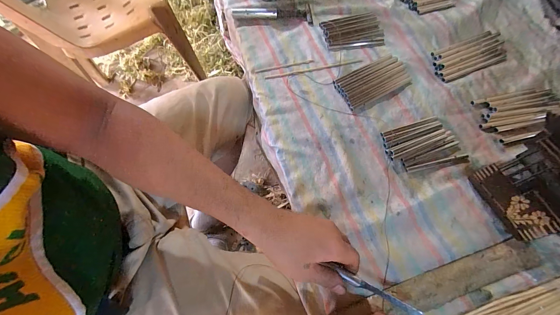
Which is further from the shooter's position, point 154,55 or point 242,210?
point 154,55

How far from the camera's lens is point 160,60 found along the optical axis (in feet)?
3.778

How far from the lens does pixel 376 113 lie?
0.433 meters

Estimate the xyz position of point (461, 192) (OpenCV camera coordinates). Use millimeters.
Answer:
(270, 52, 372)

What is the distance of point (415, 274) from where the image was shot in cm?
33.7

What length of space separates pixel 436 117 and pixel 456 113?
3.6 cm

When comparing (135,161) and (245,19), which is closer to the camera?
(135,161)

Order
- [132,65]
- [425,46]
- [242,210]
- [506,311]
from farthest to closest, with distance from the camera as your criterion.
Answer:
[132,65] > [425,46] > [506,311] > [242,210]

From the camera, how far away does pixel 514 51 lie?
477mm

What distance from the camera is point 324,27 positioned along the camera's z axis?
19.69 inches

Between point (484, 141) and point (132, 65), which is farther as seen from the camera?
point (132, 65)

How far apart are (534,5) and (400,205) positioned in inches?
21.15

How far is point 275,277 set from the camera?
1.283 ft

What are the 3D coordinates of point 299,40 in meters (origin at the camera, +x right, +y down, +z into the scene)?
(0.039, -0.235, 0.504)

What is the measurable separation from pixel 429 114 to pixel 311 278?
12.99 inches

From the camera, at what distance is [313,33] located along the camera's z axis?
50.6 cm

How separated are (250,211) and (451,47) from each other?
19.16 inches

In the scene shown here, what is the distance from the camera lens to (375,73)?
1.487 ft

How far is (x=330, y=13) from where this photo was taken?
520 mm

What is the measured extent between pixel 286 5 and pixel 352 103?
26.7cm

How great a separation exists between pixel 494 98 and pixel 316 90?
1.009 feet

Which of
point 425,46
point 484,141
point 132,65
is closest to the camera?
point 484,141

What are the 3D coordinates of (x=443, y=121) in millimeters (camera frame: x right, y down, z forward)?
(271, -60, 416)
